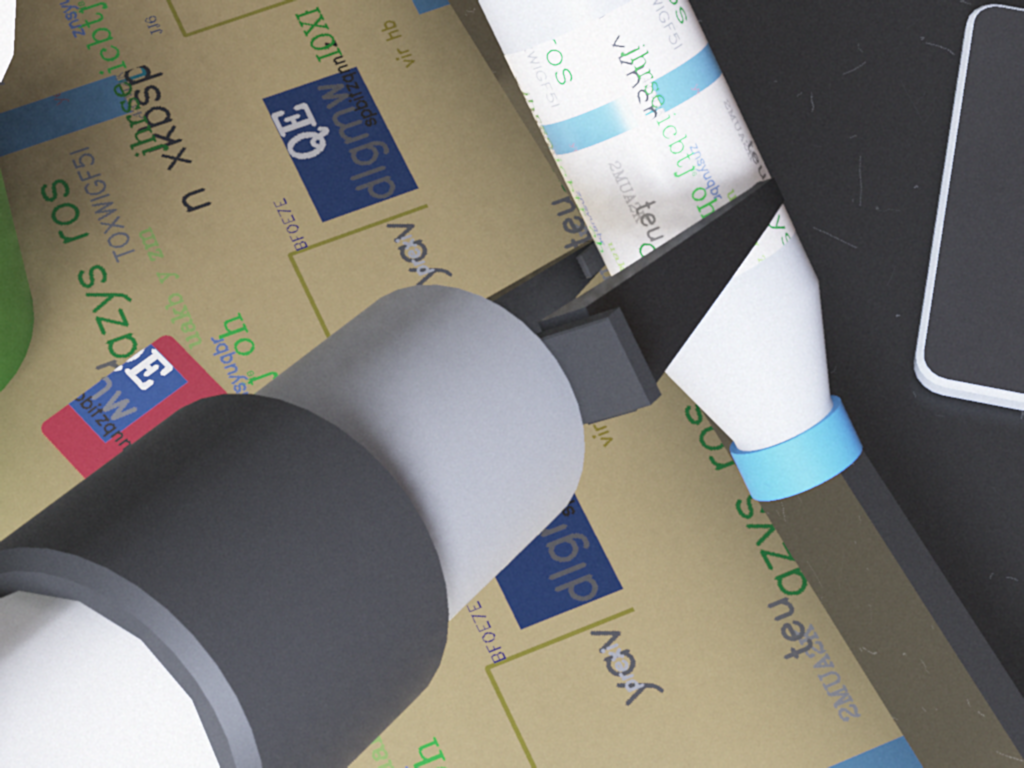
**Estimate the camera's range to the surface at (13, 286). Reply in plain English.**
Approximately 85.3 centimeters.

**Find the depth of the bottle near (659, 177). Reply in plain English.**
Roughly 62.7 centimeters from the viewpoint.

**In terms of depth, which comes first from the camera: the surface at (135, 703) or the surface at (131, 210)? Reply in plain English.**
I'd say the surface at (135, 703).

**Which is nearer to us in this shot, the surface at (404, 431) or the surface at (719, 144)? Reply in plain English.**
The surface at (404, 431), by the look of it.

**depth from camera for the surface at (798, 225)
Reply in plain English.**
Roughly 91.4 centimeters from the viewpoint.

**Please report the distance between the lens and the surface at (807, 67). Reply in plain English.**
94.7 centimeters, roughly.

